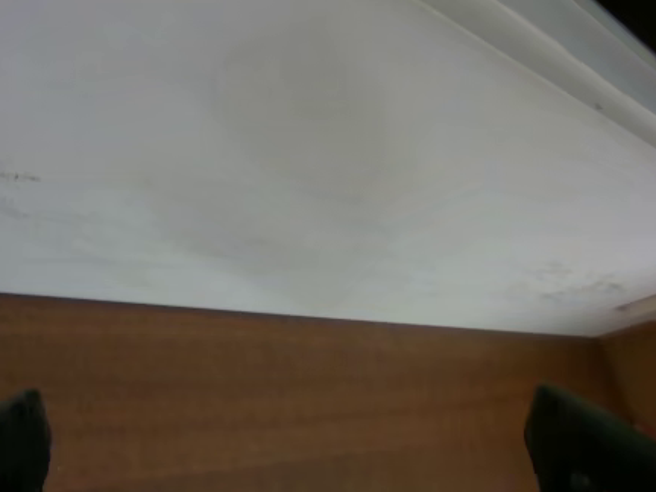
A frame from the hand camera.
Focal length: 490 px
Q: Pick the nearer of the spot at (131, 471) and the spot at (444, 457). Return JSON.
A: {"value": "spot at (131, 471)"}
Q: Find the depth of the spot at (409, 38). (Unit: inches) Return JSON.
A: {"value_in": 8.8}
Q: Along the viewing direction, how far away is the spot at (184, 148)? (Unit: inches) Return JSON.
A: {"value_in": 10.3}
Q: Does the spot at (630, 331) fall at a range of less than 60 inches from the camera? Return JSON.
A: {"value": true}
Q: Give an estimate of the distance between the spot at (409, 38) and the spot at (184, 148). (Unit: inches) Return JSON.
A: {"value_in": 5.0}
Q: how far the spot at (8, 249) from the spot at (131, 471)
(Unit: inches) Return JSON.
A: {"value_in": 7.9}
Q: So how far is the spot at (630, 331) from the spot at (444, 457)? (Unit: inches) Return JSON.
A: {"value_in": 23.5}
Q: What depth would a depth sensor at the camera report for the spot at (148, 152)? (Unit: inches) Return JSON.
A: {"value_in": 10.2}
